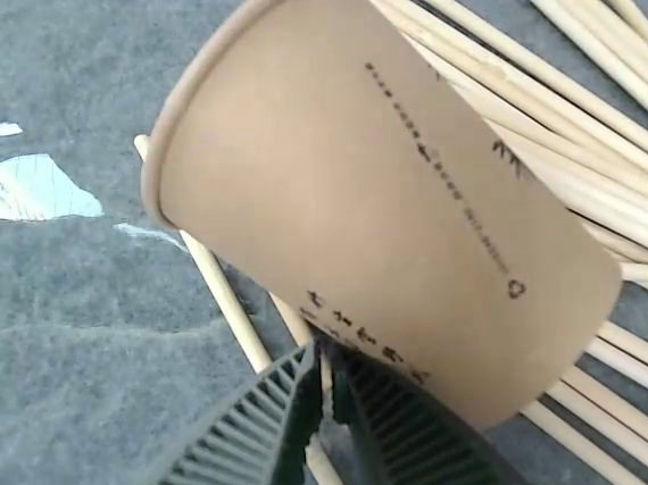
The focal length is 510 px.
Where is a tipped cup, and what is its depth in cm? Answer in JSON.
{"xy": [387, 205], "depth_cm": 9.9}
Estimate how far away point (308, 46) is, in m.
0.10
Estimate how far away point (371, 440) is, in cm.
9.0
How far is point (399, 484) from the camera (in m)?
0.08
